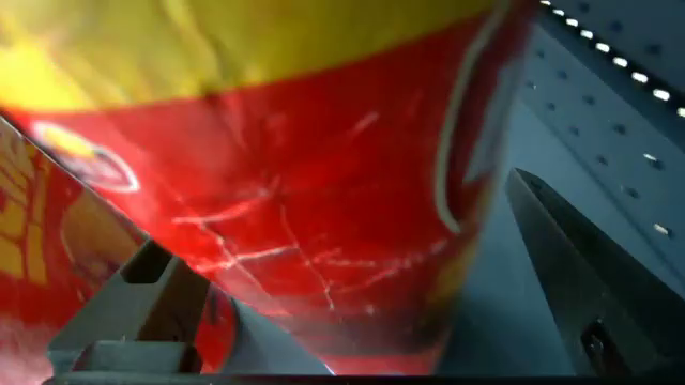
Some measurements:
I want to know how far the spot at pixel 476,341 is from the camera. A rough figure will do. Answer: 169 mm.
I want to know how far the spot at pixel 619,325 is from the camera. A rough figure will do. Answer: 70 mm.
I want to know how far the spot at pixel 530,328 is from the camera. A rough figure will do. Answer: 168 mm.
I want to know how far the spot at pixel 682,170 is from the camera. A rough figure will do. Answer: 155 mm.
